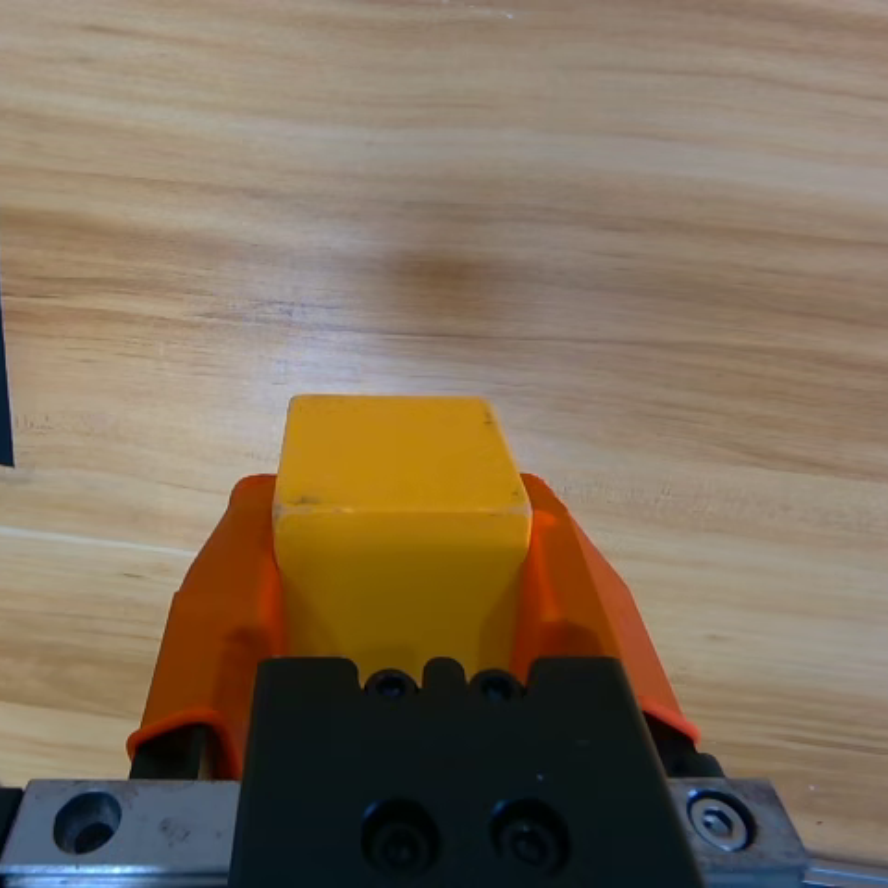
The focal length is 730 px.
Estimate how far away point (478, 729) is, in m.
0.074
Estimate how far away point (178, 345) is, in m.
0.260
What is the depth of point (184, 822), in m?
0.076
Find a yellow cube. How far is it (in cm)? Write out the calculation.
Position in the image: (400, 494)
Edges: (274, 538), (528, 538)
Apparent size = 528 - 274 = 254 px
Actual size ~ 4.0 cm
Distance from the camera = focal length * actual size / apparent size = 730 * 4.0 / 254 = 11.5 cm
